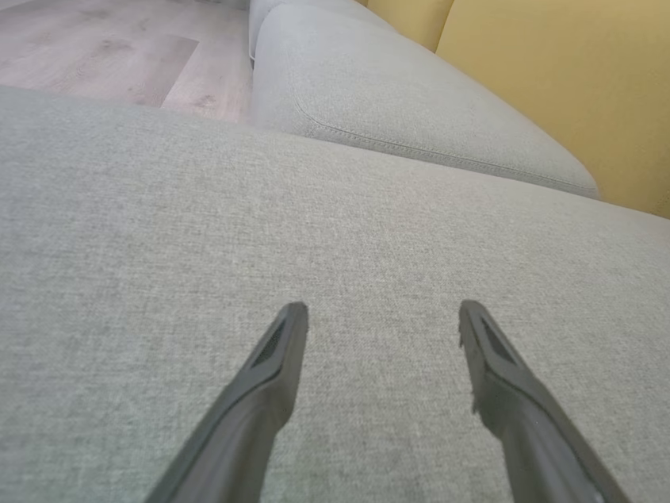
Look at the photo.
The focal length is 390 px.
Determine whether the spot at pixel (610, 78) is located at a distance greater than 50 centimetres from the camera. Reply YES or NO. YES
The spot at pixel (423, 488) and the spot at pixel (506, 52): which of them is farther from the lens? the spot at pixel (506, 52)
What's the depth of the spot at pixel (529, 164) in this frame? 56.7 centimetres
